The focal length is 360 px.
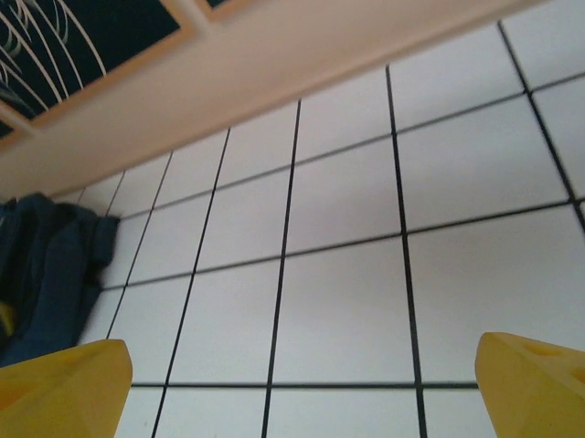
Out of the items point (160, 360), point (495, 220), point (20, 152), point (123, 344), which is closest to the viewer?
point (123, 344)

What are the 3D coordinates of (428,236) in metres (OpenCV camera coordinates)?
(0.092, 0.009, 0.245)

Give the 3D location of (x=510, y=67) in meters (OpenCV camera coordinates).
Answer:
(0.173, -0.124, 0.284)

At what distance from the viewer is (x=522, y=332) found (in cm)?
19.0

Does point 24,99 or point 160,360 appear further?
point 24,99

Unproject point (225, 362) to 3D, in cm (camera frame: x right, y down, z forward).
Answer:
(-5.1, 10.7, 27.4)

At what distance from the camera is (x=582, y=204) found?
0.208 m

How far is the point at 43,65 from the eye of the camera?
1.458ft

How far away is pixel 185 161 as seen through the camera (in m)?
0.463

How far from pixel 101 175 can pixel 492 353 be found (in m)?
0.616

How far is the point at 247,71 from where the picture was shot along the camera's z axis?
42.3cm

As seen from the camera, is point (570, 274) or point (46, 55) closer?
point (570, 274)

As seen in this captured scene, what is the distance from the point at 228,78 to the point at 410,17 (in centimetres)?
21.2

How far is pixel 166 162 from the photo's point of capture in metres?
0.489

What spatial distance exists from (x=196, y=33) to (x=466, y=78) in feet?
0.921

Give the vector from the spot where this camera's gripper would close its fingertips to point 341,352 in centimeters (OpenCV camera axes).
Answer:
(3.0, 5.0, 14.0)

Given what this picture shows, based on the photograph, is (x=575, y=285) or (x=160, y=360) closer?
(x=575, y=285)

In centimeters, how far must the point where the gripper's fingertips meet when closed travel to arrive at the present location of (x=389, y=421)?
14.1

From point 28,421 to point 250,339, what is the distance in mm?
219

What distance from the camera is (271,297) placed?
284 millimetres

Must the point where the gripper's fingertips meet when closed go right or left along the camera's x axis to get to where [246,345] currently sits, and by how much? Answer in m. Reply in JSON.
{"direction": "left", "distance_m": 0.037}

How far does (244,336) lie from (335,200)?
0.132 metres

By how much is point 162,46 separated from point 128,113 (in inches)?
4.84

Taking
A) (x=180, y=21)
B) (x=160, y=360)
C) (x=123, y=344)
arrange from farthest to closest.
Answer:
1. (x=180, y=21)
2. (x=160, y=360)
3. (x=123, y=344)

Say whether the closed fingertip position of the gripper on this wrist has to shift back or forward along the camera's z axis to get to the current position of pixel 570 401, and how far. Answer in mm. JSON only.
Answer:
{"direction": "back", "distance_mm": 31}

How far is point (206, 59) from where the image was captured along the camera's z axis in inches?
16.43

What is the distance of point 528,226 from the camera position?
216 mm
